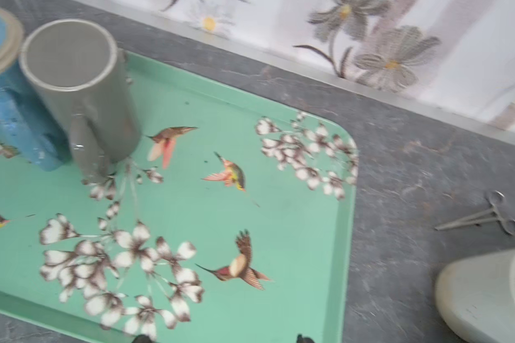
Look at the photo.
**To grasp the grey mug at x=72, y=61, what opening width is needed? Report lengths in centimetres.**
roughly 7.2cm

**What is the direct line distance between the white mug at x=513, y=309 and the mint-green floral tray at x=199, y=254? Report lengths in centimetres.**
roughly 28.4cm

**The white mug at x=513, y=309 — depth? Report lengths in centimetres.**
roughly 23.6cm

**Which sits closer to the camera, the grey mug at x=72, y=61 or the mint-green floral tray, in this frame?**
the grey mug

